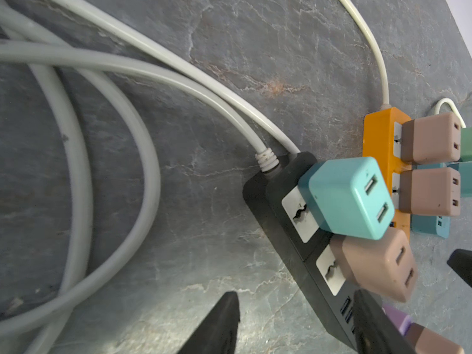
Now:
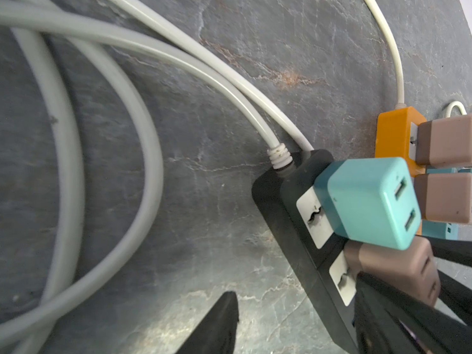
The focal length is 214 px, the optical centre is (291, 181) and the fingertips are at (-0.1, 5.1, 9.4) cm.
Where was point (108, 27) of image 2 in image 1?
[109, 56]
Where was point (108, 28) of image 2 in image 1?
[109, 57]
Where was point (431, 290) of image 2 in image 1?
[409, 277]
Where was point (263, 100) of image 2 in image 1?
[250, 109]
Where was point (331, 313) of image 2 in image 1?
[322, 303]
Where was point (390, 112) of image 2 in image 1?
[375, 113]
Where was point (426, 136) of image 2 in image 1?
[409, 135]
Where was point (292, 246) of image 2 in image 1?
[282, 242]
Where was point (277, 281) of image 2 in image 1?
[270, 275]
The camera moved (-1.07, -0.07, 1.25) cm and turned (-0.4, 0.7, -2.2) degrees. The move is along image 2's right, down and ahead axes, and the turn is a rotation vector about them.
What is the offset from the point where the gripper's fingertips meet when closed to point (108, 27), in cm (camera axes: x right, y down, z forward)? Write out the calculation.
Match in image 1: (109, 56)
Lens distortion: small
With the camera's turn undone = (109, 56) rotated by (0.4, -0.7, 2.2) degrees = (109, 46)
Parallax in y = 46 - 27 = 19 px
Pixels from centre = 46 - 181 = -135 px
Depth = (focal length · move down - pixels from centre · move ahead) / parallax = (214 · (-0.07) - (-135) · 1.25) / 19 = (-14.98 - (-168.75)) / 19 = 153.77 / 19 = 8.1 cm
Right of the camera ≈ -7.0 cm
Down from the camera ≈ -5.5 cm
Offset = (right, down, depth) - fingertips = (-7.0, -5.5, 8.1) - (-0.1, 5.1, 9.4) = (-6.9, -10.6, -1.3) cm
Is that point where the fingertips would close? no
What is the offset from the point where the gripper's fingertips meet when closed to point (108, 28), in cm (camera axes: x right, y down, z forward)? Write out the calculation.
Match in image 1: (109, 57)
Lens distortion: small
With the camera's turn undone = (109, 57) rotated by (0.4, -0.7, 2.2) degrees = (109, 47)
Parallax in y = 47 - 28 = 19 px
Pixels from centre = 47 - 181 = -134 px
Depth = (focal length · move down - pixels from centre · move ahead) / parallax = (214 · (-0.07) - (-134) · 1.25) / 19 = (-14.98 - (-167.5)) / 19 = 152.52 / 19 = 8.0 cm
Right of the camera ≈ -6.9 cm
Down from the camera ≈ -5.4 cm
Offset = (right, down, depth) - fingertips = (-6.9, -5.4, 8.0) - (-0.1, 5.1, 9.4) = (-6.8, -10.5, -1.4) cm
Is that point where the fingertips would close? no
